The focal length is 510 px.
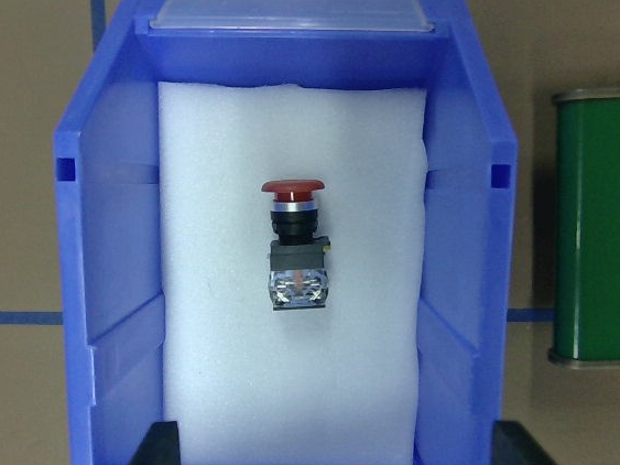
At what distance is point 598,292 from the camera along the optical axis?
0.977 feet

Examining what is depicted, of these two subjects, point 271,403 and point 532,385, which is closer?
point 271,403

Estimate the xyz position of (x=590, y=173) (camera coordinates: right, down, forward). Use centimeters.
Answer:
(15.8, -3.3, 29.1)

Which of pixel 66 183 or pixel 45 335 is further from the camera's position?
pixel 45 335

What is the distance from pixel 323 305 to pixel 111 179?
0.456ft

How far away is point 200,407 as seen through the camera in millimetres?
344

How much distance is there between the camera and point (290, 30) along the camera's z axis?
0.935ft

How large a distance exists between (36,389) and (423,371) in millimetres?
281

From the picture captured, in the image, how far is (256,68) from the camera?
0.313m

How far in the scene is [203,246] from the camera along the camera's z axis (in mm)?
334

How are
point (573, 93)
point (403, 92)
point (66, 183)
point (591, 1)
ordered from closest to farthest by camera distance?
point (66, 183) < point (573, 93) < point (403, 92) < point (591, 1)

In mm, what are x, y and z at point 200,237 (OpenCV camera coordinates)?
(-71, 3, 333)

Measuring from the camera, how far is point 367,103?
1.067 feet

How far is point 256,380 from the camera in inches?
13.46

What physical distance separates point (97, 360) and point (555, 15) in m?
0.355

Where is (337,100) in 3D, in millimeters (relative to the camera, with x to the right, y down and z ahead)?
(17, -83, 325)

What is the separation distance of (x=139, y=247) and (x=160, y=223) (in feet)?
0.126

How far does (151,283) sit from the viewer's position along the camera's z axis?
318 millimetres

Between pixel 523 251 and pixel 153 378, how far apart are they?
0.266m

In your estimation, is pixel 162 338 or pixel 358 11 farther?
pixel 162 338

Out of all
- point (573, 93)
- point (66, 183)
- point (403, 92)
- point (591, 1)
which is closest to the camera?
point (66, 183)

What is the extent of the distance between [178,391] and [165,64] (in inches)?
8.35

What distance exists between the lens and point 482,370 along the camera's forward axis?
0.229m
